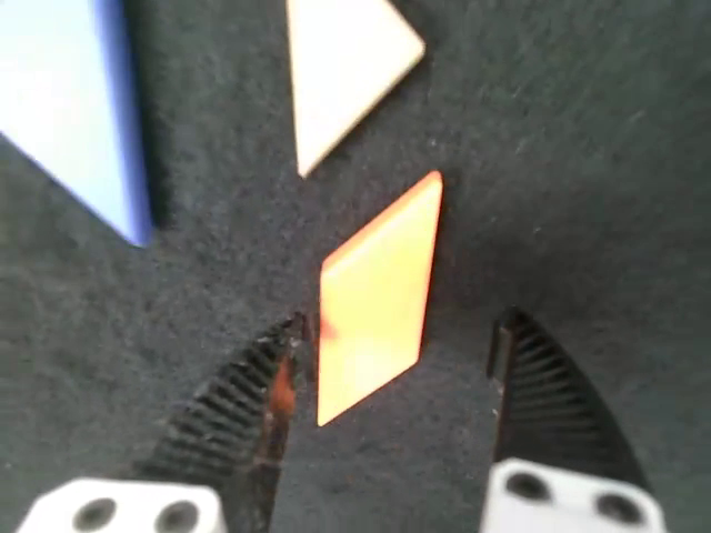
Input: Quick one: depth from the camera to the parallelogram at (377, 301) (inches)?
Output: 4.9
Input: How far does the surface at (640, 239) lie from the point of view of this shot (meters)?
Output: 0.119
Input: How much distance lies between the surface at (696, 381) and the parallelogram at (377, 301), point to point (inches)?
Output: 3.6
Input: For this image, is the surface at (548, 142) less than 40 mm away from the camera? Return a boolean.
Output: false
